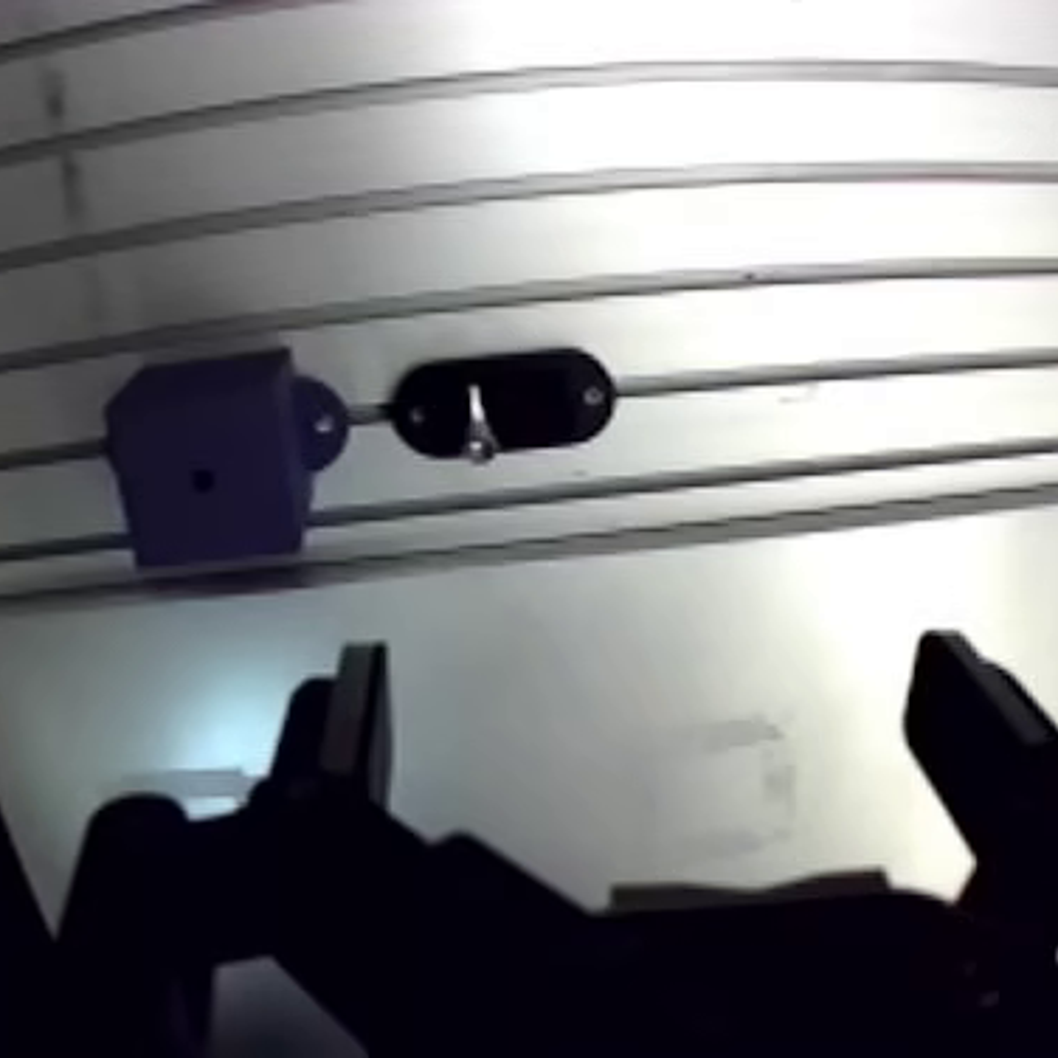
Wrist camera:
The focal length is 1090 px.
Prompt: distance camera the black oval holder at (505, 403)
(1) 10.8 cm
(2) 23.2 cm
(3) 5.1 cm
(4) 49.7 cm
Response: 4

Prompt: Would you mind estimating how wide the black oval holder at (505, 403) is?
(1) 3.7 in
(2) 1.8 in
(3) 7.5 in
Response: 2

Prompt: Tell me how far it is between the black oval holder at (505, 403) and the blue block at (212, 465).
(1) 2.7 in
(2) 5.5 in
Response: 2

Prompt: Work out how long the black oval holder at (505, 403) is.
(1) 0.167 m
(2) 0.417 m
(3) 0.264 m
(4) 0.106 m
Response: 4

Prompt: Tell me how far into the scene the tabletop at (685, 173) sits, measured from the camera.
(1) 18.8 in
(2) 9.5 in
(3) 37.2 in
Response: 1

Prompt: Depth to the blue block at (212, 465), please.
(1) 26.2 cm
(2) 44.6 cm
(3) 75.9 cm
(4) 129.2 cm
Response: 2

